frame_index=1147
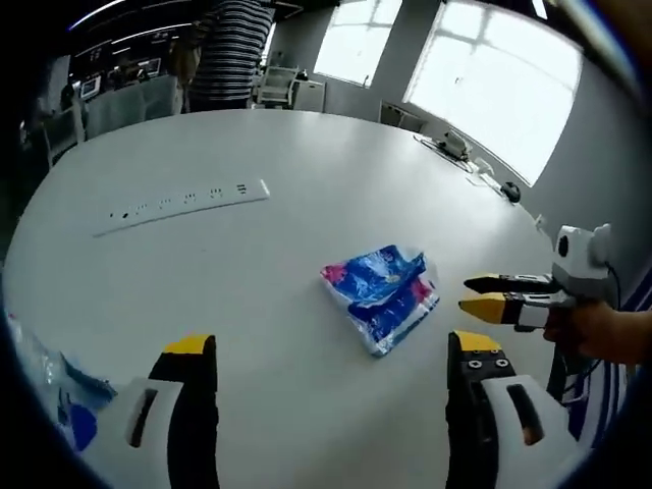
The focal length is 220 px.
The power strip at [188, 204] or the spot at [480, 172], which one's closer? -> The power strip at [188, 204]
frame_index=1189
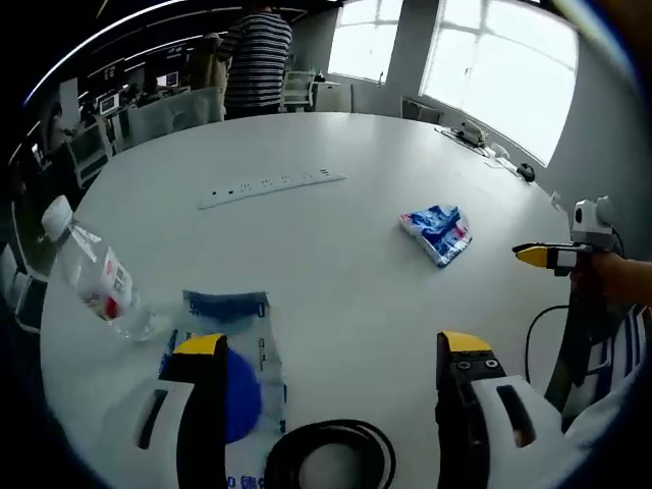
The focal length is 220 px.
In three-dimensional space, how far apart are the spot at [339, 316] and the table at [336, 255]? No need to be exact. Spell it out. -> Nine centimetres
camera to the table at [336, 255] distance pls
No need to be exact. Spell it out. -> Twenty-nine centimetres
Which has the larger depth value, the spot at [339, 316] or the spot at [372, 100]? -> The spot at [372, 100]
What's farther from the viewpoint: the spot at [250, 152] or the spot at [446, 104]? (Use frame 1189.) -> The spot at [446, 104]
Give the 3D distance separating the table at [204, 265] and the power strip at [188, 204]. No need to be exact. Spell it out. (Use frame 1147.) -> Twelve centimetres
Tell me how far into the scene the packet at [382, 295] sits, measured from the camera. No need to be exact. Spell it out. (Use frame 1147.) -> Twenty-one centimetres
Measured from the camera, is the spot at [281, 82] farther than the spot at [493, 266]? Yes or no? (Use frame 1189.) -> Yes
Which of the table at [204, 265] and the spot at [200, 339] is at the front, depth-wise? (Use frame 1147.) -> The spot at [200, 339]
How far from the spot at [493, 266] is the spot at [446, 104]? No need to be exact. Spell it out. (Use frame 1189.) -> Two hundred forty-five centimetres
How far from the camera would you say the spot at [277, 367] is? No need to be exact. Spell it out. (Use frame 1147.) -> Sixteen centimetres
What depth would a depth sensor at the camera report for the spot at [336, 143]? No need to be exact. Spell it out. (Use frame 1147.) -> Fifty-seven centimetres
